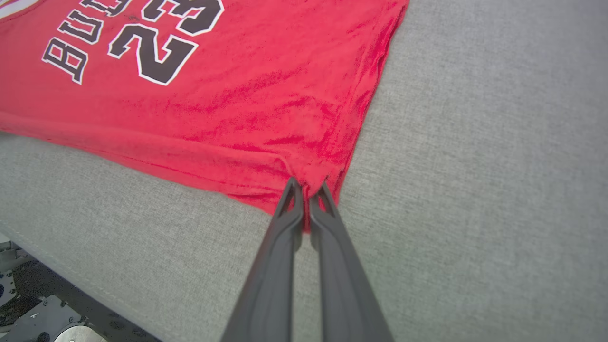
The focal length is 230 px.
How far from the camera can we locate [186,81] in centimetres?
17.7

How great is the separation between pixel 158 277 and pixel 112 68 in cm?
17.2

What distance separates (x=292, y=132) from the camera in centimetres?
15.7

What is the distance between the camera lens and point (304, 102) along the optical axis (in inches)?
6.43

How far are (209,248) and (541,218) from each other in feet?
0.677

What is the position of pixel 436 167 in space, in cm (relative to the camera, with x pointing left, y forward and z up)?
(-8.6, 14.7, 0.0)

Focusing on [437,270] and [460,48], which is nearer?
[437,270]

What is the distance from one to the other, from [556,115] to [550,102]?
10mm

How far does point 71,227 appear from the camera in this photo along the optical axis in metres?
0.162

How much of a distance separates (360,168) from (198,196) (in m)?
0.109

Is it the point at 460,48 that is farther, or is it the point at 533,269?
the point at 460,48

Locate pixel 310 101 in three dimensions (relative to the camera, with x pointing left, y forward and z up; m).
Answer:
(-0.006, 0.163, 0.047)

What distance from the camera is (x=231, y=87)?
0.172 m

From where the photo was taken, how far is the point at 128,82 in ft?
0.599

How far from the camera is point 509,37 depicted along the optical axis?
0.182m

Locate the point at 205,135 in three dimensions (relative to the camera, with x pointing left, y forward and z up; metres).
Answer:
(0.068, 0.163, 0.023)

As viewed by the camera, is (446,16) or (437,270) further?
(446,16)

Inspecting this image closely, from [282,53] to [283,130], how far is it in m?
0.066

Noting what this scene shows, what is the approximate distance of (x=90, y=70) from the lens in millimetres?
191

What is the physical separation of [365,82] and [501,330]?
17.0 cm

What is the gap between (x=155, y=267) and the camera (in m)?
0.150
